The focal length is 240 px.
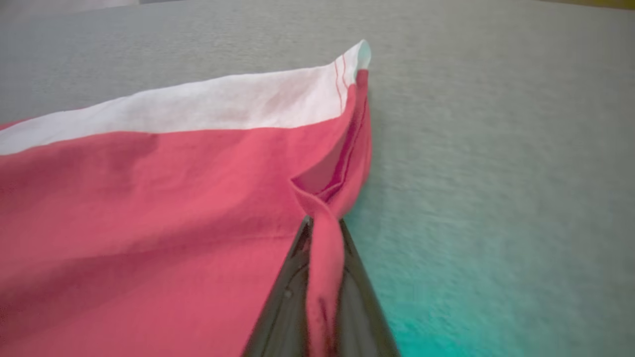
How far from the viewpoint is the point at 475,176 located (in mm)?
112

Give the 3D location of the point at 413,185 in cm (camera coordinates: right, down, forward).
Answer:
(4.5, -0.6, 11.5)

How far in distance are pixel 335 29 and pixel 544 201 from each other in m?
0.172

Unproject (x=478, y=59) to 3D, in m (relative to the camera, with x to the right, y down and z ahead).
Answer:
(0.097, -0.084, 0.144)

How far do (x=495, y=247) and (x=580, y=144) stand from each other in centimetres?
7.2

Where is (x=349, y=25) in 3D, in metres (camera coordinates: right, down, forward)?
(0.023, -0.129, 0.180)

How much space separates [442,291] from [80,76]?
12.55 inches

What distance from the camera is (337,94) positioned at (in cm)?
14.0

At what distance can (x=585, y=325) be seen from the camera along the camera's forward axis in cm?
8.5

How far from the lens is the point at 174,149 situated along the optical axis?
0.140 meters

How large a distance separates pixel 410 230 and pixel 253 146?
0.296 feet

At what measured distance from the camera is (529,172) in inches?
4.31

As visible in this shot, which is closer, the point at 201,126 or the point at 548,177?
the point at 548,177

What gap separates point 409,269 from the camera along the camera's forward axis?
0.101 m

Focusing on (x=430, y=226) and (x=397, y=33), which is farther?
(x=397, y=33)

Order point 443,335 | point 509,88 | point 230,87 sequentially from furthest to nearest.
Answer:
1. point 230,87
2. point 509,88
3. point 443,335

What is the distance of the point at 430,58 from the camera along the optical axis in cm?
15.0

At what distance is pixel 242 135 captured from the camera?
141 mm

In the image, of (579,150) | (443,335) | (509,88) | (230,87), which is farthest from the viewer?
(230,87)

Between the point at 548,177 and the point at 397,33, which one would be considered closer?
the point at 548,177

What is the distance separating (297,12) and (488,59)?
15.0 cm

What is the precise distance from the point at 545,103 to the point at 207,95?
0.196m

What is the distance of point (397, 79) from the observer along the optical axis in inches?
5.72
